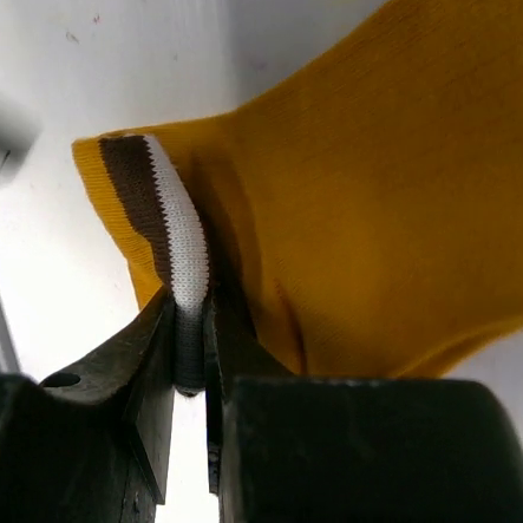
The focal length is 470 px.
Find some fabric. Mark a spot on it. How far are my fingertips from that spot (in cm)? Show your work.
Where the fingertips would meet: at (192, 295), depth ≈ 14.9 cm
Fabric: at (386, 198), depth ≈ 11.7 cm
Forward = object depth - fingertip depth = 11.7 - 14.9 = -3.2 cm
Right of the fingertips ≈ 5.0 cm
Down from the fingertips ≈ -2.8 cm
Distance = √(forward² + right² + down²) = √((-3.2)² + 5.0² + (-2.8)²) = 6.6 cm
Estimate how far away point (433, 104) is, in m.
0.104
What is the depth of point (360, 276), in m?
0.125
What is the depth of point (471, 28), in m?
0.095
